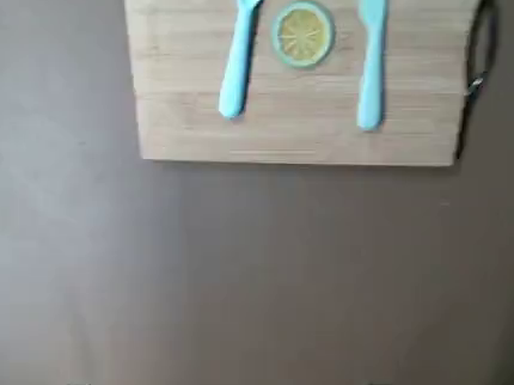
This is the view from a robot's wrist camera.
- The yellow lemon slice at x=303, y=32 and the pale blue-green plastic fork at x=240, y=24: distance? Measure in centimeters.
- Roughly 6.0 centimeters in a straight line.
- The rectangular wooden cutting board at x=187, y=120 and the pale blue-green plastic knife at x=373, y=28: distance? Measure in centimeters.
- Roughly 20.7 centimeters in a straight line.
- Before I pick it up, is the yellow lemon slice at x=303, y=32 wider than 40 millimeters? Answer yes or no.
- Yes.
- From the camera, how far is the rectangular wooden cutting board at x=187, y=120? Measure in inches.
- Looks like 19.3 inches.
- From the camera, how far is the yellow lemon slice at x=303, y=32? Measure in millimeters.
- 444 millimeters.
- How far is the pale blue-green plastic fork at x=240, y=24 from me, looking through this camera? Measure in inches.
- I'd say 17.5 inches.
